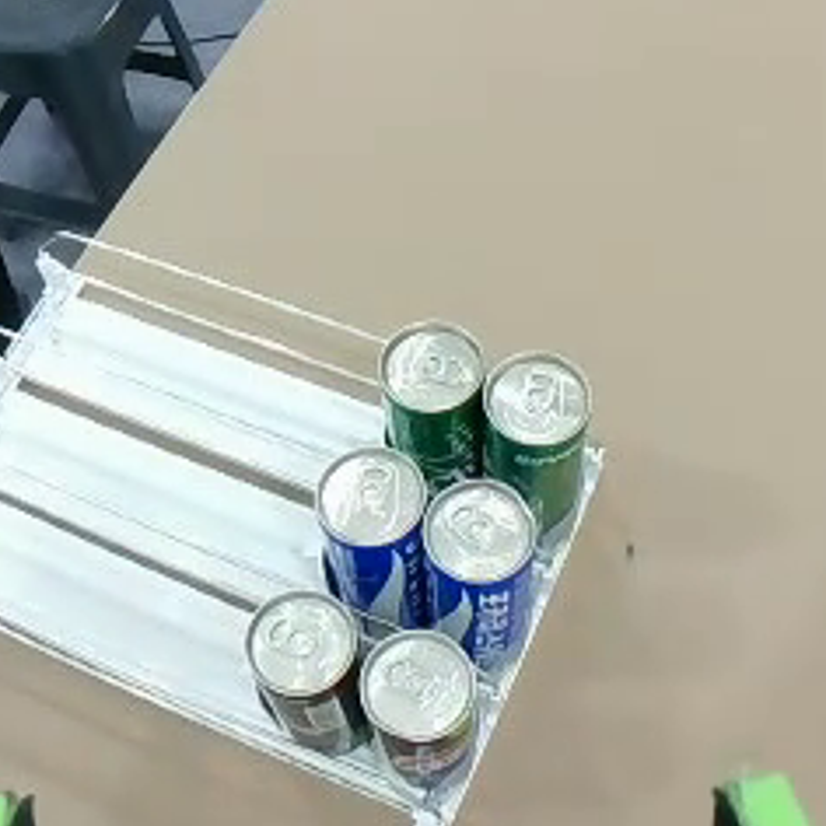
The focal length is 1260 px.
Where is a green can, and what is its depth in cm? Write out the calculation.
Position in the image: (533, 397)
Opposite edges: (484, 453), (582, 453)
Apparent size = 582 - 484 = 98 px
Real size ≈ 4.7 cm
Distance = focal length × real size / apparent size = 1260 × 4.7 / 98 = 60.4 cm
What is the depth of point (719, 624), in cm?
68.2
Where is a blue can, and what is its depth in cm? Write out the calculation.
Position in the image: (369, 502)
Opposite edges: (327, 542), (421, 542)
Apparent size = 421 - 327 = 94 px
Real size ≈ 4.3 cm
Distance = focal length × real size / apparent size = 1260 × 4.3 / 94 = 57.6 cm
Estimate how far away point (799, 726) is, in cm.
65.1
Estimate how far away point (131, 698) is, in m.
0.681
